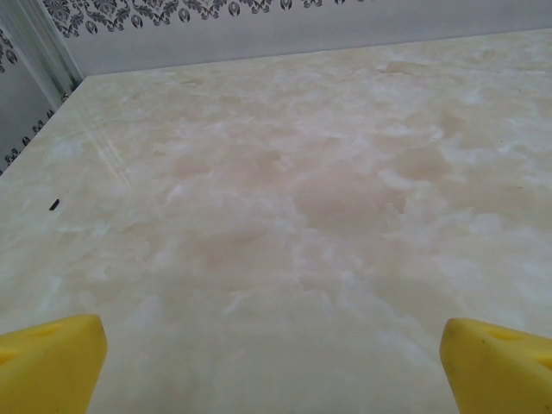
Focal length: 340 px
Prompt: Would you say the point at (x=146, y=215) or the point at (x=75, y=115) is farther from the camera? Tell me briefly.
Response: The point at (x=75, y=115), I'd say.

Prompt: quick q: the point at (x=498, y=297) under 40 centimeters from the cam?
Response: Yes

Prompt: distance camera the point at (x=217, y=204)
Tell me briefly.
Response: I'd say 23.9 centimeters.

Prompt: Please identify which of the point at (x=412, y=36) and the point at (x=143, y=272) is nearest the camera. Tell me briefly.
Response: I'd say the point at (x=143, y=272).

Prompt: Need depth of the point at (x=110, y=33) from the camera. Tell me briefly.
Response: It's about 40.7 centimeters away.

